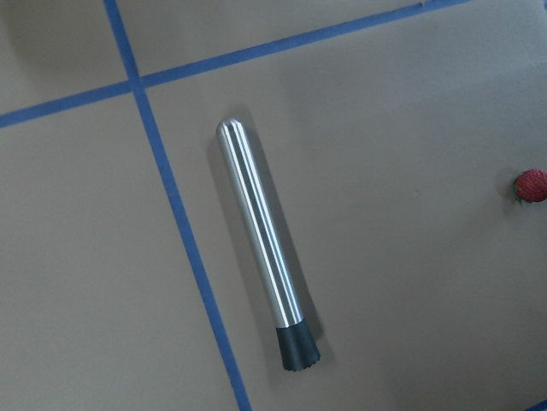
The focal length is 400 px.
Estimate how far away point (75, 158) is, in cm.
31.4
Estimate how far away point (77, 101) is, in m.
0.315
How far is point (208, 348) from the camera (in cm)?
33.0
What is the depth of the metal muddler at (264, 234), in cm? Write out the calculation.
Real span ≈ 20.6 cm
Edge pixels: (232, 119), (303, 368)
Span in the image = √((303 − 232)² + (368 − 119)²) = 259 px
Depth = focal length × real span / span in the image = 400 × 20.6 / 259 = 31.8 cm
